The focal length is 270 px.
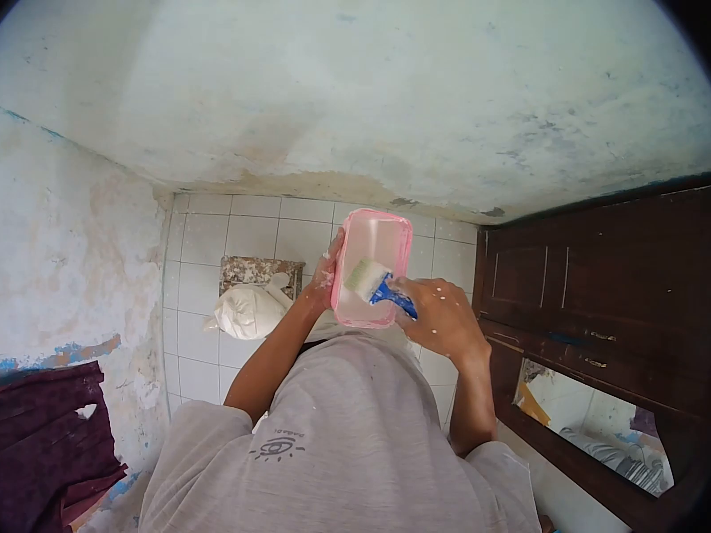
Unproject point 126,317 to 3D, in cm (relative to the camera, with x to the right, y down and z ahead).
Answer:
(-117.3, 25.4, 102.3)

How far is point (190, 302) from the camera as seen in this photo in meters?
1.393

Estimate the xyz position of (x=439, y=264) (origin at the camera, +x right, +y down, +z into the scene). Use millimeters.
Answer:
(507, -11, 1594)

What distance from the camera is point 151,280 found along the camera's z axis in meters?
1.245

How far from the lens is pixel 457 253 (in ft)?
5.223

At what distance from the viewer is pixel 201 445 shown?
23.8 cm

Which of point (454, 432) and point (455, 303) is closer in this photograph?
point (455, 303)

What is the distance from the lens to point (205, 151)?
32.42 inches

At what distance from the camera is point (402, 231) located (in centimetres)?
46.1

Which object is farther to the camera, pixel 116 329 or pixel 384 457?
pixel 116 329

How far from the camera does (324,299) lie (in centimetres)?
48.2

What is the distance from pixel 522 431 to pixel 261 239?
1.661 m

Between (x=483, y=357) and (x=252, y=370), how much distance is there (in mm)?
351

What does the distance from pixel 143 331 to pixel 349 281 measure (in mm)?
1427

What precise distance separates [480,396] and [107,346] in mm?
1438

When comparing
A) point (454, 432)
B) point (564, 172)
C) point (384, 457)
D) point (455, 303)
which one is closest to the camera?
point (384, 457)

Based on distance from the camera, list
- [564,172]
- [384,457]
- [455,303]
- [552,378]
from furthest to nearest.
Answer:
[552,378] → [564,172] → [455,303] → [384,457]

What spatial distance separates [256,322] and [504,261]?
124.6cm

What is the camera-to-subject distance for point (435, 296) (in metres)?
0.320

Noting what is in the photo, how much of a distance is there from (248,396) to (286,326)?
0.458 ft

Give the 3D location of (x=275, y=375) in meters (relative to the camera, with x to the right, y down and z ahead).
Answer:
(-0.131, 0.182, 0.415)

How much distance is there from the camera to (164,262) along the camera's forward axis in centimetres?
137.4

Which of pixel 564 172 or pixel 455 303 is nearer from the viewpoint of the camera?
pixel 455 303
